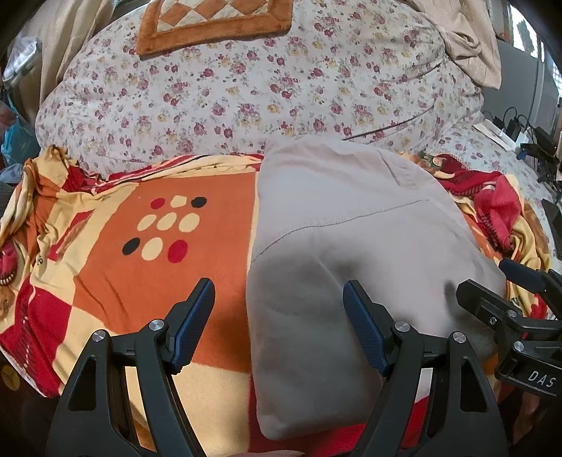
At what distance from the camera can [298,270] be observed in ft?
0.445

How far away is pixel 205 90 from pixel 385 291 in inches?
19.74

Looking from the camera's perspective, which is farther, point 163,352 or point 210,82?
point 210,82

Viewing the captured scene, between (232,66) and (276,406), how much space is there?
0.554 m

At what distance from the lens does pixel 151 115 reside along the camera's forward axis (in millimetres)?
396

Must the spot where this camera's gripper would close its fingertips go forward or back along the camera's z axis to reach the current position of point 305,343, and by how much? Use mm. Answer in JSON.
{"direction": "back", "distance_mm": 28}

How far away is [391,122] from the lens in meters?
0.419

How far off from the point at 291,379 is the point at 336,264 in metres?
0.078

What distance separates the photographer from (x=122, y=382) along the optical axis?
5.0 cm

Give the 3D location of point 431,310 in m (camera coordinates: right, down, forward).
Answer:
(0.102, 0.053, 0.111)

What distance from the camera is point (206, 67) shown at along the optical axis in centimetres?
37.5

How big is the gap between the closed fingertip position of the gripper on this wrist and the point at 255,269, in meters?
0.025

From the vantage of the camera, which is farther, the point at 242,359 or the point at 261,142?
the point at 261,142

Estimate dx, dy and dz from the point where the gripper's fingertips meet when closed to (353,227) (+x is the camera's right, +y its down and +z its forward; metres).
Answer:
(0.058, -0.037, 0.028)

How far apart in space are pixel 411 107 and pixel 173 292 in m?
0.621

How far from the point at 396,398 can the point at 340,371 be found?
2.17 inches

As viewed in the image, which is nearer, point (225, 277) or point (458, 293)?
point (458, 293)

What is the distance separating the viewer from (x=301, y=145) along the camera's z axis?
0.248m

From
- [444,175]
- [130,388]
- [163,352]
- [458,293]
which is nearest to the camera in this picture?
[163,352]

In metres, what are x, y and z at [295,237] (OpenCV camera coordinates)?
(0.012, 0.005, 0.153)

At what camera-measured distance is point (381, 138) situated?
435 mm

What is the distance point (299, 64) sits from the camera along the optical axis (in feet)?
1.274

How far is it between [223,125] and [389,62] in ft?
1.532

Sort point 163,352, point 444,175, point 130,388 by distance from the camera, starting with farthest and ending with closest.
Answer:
point 444,175
point 130,388
point 163,352

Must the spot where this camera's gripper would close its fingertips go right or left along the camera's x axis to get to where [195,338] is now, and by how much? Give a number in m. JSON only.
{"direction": "left", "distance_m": 0.036}

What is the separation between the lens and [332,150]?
233 mm

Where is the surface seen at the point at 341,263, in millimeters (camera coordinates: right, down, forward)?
(42, 22, 139)
